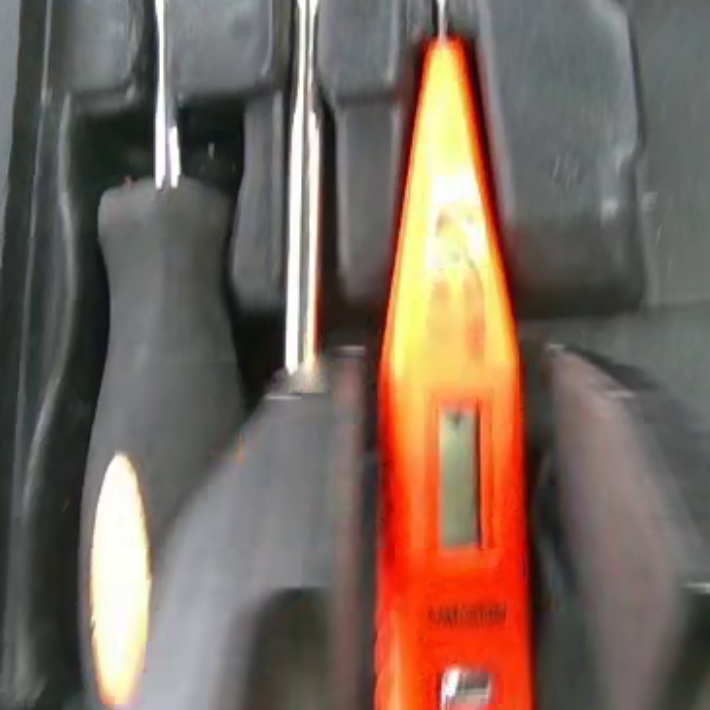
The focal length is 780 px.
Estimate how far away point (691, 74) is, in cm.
11.5
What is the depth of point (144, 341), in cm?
10.6
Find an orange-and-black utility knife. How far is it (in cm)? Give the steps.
Pixel: (454, 699)
Edge pixels: (382, 357), (518, 357)
Size in pixels = 518 - 382 = 136 px
Physical size ≈ 1.6 cm
Depth = focal length · physical size / size in pixels = 780 · 1.6 / 136 = 9.2 cm
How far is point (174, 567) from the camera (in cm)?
6.6
